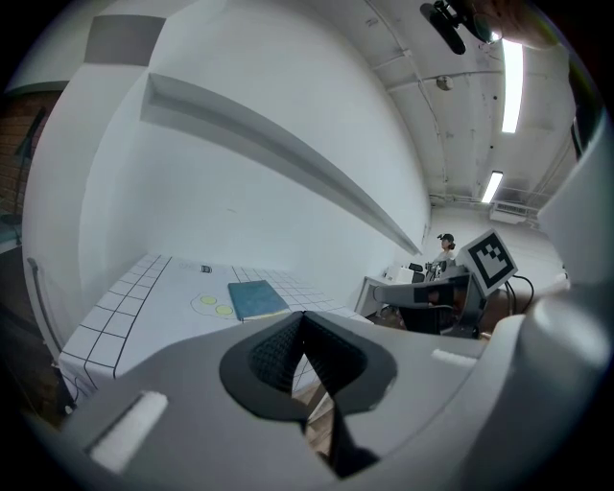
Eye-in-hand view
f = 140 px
closer to camera (pixel (353, 112) vs pixel (201, 322)) ... pixel (201, 322)
estimated depth of pixel (194, 245) ... 0.572m
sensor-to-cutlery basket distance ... not found
